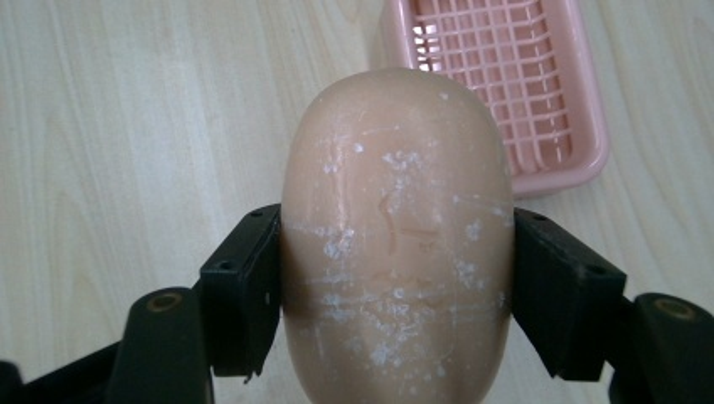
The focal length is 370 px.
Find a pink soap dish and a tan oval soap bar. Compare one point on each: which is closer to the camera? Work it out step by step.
Pink soap dish: at (507, 46), depth ≈ 18.0 cm
Tan oval soap bar: at (398, 236), depth ≈ 7.2 cm
Depths: 7.2 < 18.0
Closer to the camera: tan oval soap bar
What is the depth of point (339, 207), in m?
0.074
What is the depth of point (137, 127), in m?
0.192
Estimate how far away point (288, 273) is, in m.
0.081
